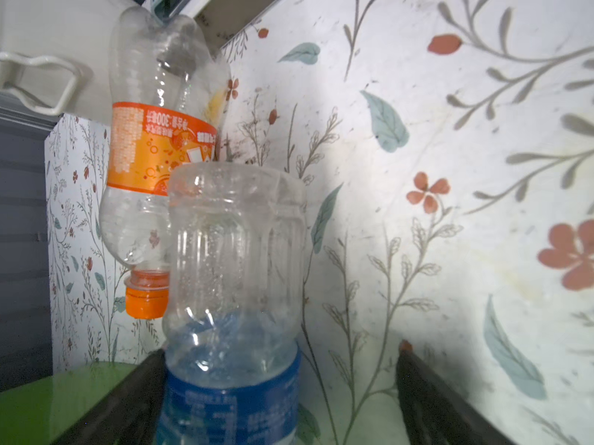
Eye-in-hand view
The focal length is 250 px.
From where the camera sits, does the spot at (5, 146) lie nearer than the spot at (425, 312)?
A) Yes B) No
B)

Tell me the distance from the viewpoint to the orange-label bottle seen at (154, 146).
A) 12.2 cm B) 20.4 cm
A)

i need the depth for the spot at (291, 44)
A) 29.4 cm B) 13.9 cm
B)

